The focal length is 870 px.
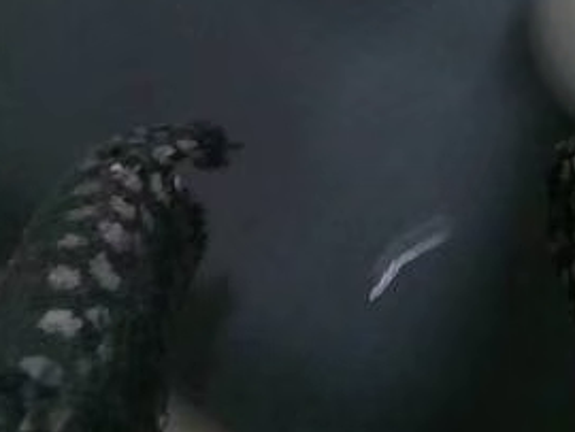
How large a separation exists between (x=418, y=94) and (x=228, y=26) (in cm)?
4.0

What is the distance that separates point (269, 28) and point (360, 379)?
0.225 ft

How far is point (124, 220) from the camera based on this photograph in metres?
0.078

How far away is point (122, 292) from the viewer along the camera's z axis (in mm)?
72

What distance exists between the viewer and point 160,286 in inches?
3.12

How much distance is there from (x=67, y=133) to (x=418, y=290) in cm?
7.1

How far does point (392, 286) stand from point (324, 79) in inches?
1.62

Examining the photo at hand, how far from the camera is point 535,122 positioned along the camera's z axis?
0.151 m

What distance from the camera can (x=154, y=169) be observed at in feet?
0.285

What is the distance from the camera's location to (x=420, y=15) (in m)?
0.162

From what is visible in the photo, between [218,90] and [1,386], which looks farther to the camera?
[218,90]

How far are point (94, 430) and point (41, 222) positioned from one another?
0.070 feet

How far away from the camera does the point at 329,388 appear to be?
0.140 meters

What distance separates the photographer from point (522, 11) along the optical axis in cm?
15.9

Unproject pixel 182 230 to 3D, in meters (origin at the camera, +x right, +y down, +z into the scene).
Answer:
(-0.010, 0.001, 0.087)

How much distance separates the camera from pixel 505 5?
16.0 centimetres

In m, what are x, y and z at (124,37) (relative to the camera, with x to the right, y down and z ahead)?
(-0.032, -0.035, 0.168)

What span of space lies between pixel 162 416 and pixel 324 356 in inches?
2.53

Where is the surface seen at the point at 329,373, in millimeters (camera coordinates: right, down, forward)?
(7, 24, 141)
